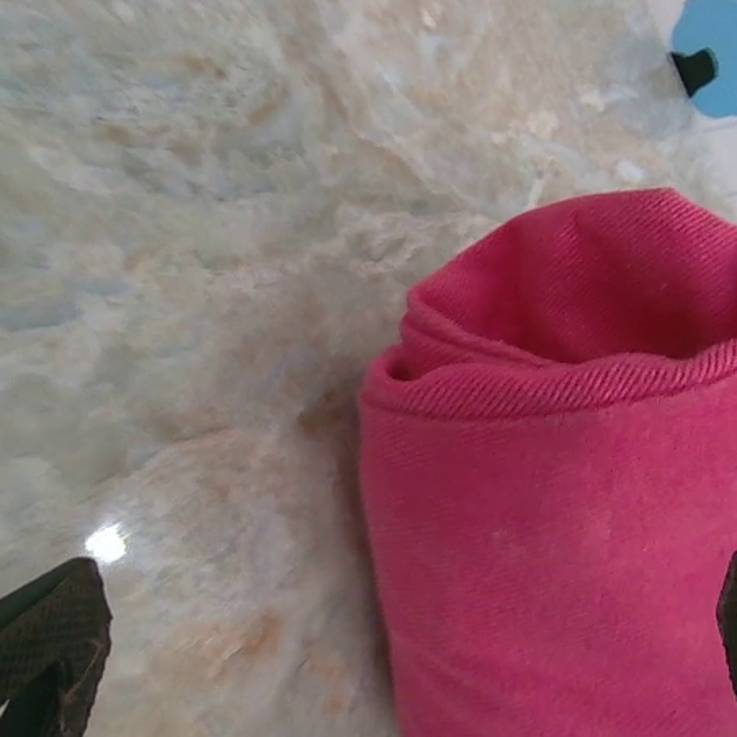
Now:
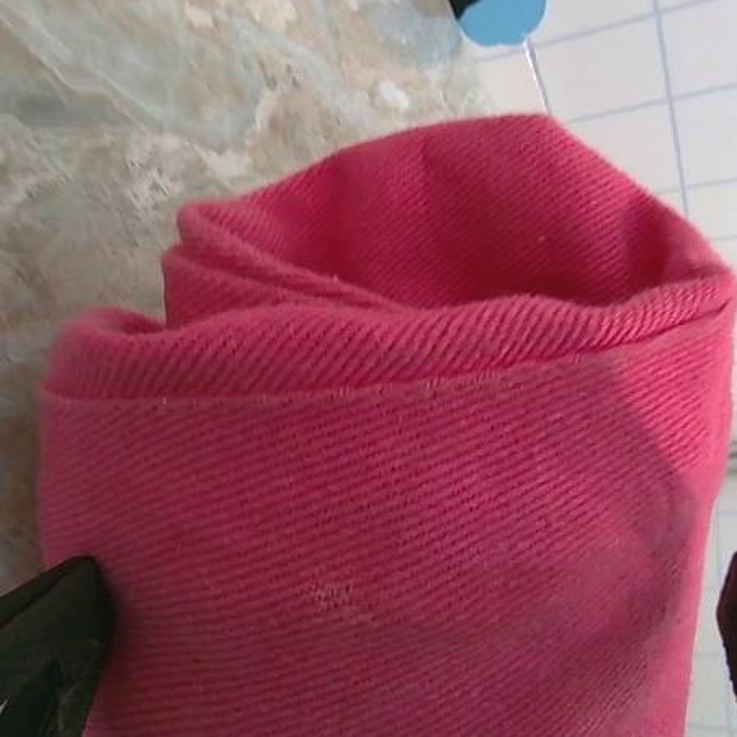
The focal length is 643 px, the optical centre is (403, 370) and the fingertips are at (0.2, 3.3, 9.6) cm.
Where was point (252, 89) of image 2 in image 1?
[527, 180]
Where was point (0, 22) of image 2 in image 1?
[404, 161]
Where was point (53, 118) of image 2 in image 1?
[424, 211]
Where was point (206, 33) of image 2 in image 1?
[503, 148]
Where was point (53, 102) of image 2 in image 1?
[424, 202]
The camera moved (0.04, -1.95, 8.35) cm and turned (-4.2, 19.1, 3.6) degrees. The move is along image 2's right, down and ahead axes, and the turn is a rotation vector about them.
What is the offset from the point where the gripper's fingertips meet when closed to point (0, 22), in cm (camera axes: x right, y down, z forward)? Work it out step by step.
Match in image 1: (404, 161)
Lens distortion: small
With the camera's turn undone = (404, 161) rotated by (4.2, -19.1, -3.6) degrees = (162, 100)
Disparity in x = 162 − 0 = 162 px
Pixels from centre = 162 − 403 = -241 px
Depth = (focal length × move right − pixels from centre × move ahead) ÷ disparity = (643 × 0.04 − (-241) × 8.35) ÷ 162 = (25.72 − (-2012.35)) ÷ 162 = 2038.07 ÷ 162 = 12.6 cm
Right of the camera = (x − centre x) × depth ÷ focal length = (0 − 403) × 12.6 ÷ 643 = -7.9 cm
Down from the camera = (y − centre y) × depth ÷ focal length = (22 − 370) × 12.6 ÷ 643 = -6.8 cm
Offset = (right, down, depth) − fingertips = (-7.9, -6.8, 12.6) − (0.2, 3.3, 9.6) = (-8.1, -10.1, 3.0) cm
Between the fingers? no
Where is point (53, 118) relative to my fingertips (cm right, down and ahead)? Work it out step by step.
Match in image 1: (424, 211)
Lens distortion: small
With the camera's turn undone = (424, 211) rotated by (4.2, -19.1, -3.6) degrees = (189, 156)
Disparity in x = 189 − 53 = 136 px
Pixels from centre = 189 − 403 = -214 px
Depth = (focal length × move right − pixels from centre × move ahead) ÷ disparity = (643 × 0.04 − (-214) × 8.35) ÷ 136 = (25.72 − (-1786.9)) ÷ 136 = 1812.62 ÷ 136 = 13.3 cm
Right of the camera = (x − centre x) × depth ÷ focal length = (53 − 403) × 13.3 ÷ 643 = -7.2 cm
Down from the camera = (y − centre y) × depth ÷ focal length = (118 − 370) × 13.3 ÷ 643 = -5.2 cm
Offset = (right, down, depth) − fingertips = (-7.2, -5.2, 13.3) − (0.2, 3.3, 9.6) = (-7.4, -8.5, 3.7) cm
Between the fingers? no
